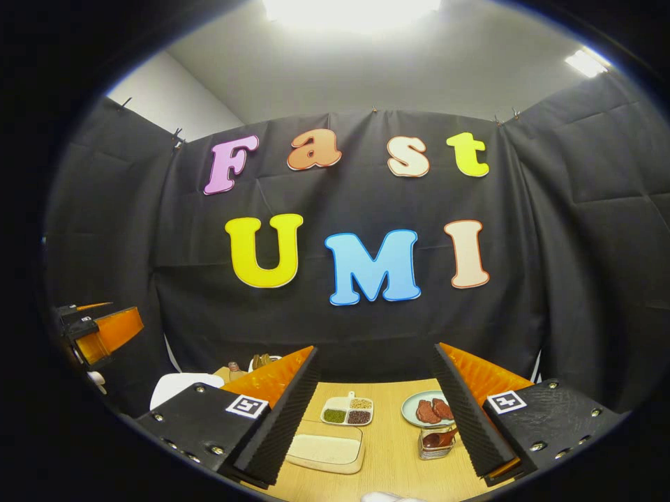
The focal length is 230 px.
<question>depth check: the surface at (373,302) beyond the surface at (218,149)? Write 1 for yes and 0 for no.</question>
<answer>0</answer>
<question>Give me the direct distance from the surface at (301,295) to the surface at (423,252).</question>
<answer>About 50.3cm.</answer>
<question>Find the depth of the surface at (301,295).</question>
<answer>About 83.0cm.</answer>
